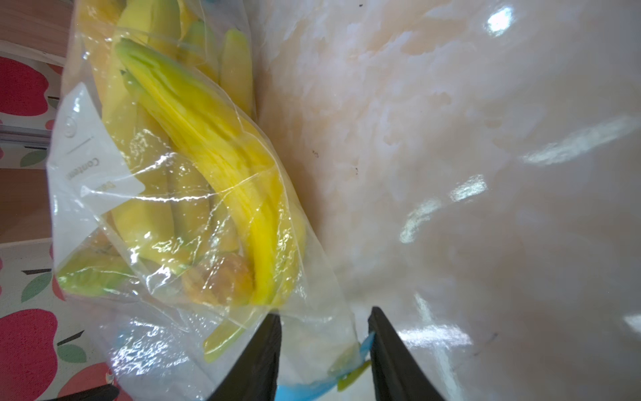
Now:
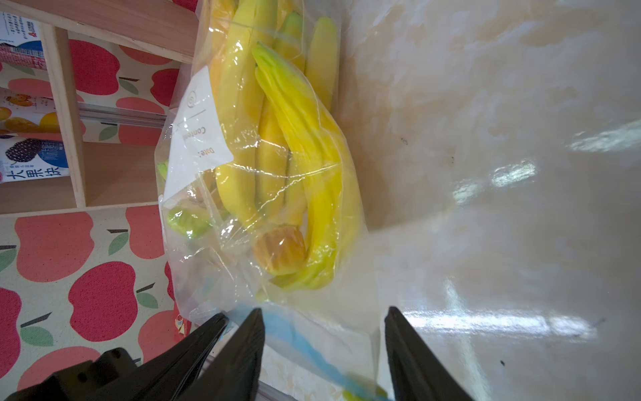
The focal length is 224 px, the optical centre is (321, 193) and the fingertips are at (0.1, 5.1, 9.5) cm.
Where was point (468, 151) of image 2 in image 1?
[369, 162]
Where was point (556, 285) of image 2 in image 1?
[456, 299]
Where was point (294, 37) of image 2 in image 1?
[200, 46]
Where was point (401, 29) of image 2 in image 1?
[306, 43]
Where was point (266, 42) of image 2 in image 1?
[166, 50]
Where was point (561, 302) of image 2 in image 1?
[462, 317]
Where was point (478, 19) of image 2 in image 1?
[368, 30]
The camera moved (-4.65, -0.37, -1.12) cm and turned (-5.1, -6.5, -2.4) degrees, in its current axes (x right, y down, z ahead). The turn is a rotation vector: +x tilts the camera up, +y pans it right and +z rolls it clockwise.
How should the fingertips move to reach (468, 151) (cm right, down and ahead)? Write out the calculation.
In image 1: (369, 162)
Lens distortion: small
Corrected for the turn = (369, 162) rotated by (5.1, 6.5, 2.4) degrees = (399, 143)
Parallax in x = 399 - 468 = -69 px
Pixels from centre = 399 - 321 = 78 px
Depth = (focal length * move right - pixels from centre * move ahead) / parallax = (224 * (-4.65) - 78 * (-1.12)) / (-69) = (-1041.6 - (-87.36)) / (-69) = -954.24 / (-69) = 13.8 cm
Right of the camera ≈ 9.1 cm
Down from the camera ≈ -2.4 cm
From the fingertips = (right, down, depth) - fingertips = (9.1, -2.4, 13.8) - (0.1, 5.1, 9.5) = (9.0, -7.5, 4.3) cm
Is that point where the fingertips would close? no
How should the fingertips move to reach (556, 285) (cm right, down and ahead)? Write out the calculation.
In image 1: (456, 299)
Lens distortion: small
Corrected for the turn = (456, 299) rotated by (5.1, 6.5, 2.4) degrees = (482, 289)
Parallax in x = 482 - 556 = -74 px
Pixels from centre = 482 - 321 = 161 px
Depth = (focal length * move right - pixels from centre * move ahead) / parallax = (224 * (-4.65) - 161 * (-1.12)) / (-74) = (-1041.6 - (-180.32)) / (-74) = -861.28 / (-74) = 11.6 cm
Right of the camera ≈ 12.2 cm
Down from the camera ≈ 4.5 cm
From the fingertips = (right, down, depth) - fingertips = (12.2, 4.5, 11.6) - (0.1, 5.1, 9.5) = (12.1, -0.6, 2.1) cm
Is that point where the fingertips would close? no
